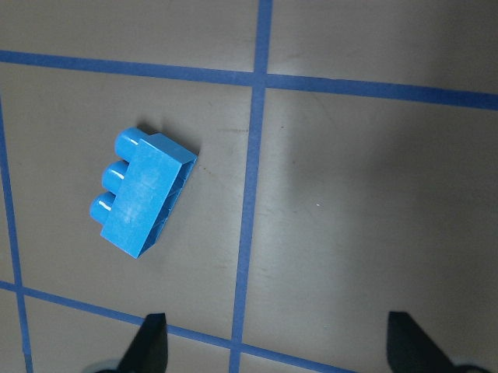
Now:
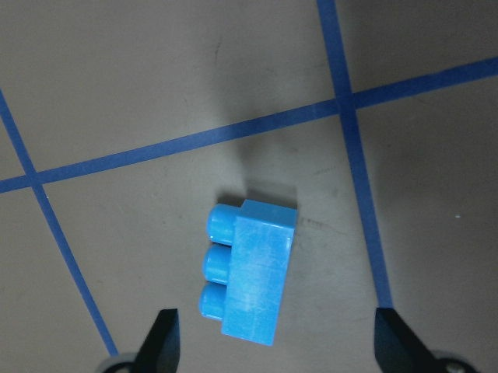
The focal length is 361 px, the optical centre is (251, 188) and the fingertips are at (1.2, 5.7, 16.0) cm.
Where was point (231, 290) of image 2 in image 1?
[118, 200]
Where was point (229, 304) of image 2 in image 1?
[113, 211]
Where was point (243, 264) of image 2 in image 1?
[134, 181]
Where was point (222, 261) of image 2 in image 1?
[118, 174]
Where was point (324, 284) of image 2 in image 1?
[201, 227]
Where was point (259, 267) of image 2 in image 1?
[145, 188]
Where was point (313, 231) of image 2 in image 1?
[204, 179]
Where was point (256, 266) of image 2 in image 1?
[143, 186]
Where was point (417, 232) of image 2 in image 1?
[284, 207]
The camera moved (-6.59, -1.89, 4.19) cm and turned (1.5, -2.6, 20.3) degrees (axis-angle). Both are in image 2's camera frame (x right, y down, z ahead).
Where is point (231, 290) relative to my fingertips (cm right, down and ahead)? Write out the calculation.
Match in image 1: (118, 200)
Lens distortion: small
Without the rotation = (118, 200) rotated by (-1.5, 2.6, -20.3) degrees = (149, 251)
Parallax in x = 149 - 231 = -82 px
Pixels from centre = 149 - 251 = -102 px
Depth = (focal length * move right - pixels from centre * move ahead) / parallax = (361 * (-6.59) - (-102) * 4.19) / (-82) = (-2378.99 - (-427.38)) / (-82) = -1951.61 / (-82) = 23.8 cm
Right of the camera = (x - centre x) * depth / focal length = (231 - 251) * 23.8 / 361 = -1.3 cm
Down from the camera = (y - centre y) * depth / focal length = (290 - 188) * 23.8 / 361 = 6.7 cm
From the fingertips = (right, down, depth) - fingertips = (-1.3, 6.7, 23.8) - (1.2, 5.7, 16.0) = (-2.5, 1.0, 7.8) cm
Would the fingertips close on that exact spot? no
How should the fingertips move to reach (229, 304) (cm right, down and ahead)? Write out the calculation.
Match in image 1: (113, 211)
Lens distortion: small
Without the rotation = (113, 211) rotated by (-1.5, 2.6, -20.3) degrees = (149, 263)
Parallax in x = 149 - 229 = -80 px
Pixels from centre = 149 - 251 = -102 px
Depth = (focal length * move right - pixels from centre * move ahead) / parallax = (361 * (-6.59) - (-102) * 4.19) / (-80) = (-2378.99 - (-427.38)) / (-80) = -1951.61 / (-80) = 24.4 cm
Right of the camera = (x - centre x) * depth / focal length = (229 - 251) * 24.4 / 361 = -1.5 cm
Down from the camera = (y - centre y) * depth / focal length = (304 - 188) * 24.4 / 361 = 7.8 cm
From the fingertips = (right, down, depth) - fingertips = (-1.5, 7.8, 24.4) - (1.2, 5.7, 16.0) = (-2.7, 2.1, 8.4) cm
Would the fingertips close on that exact spot? no
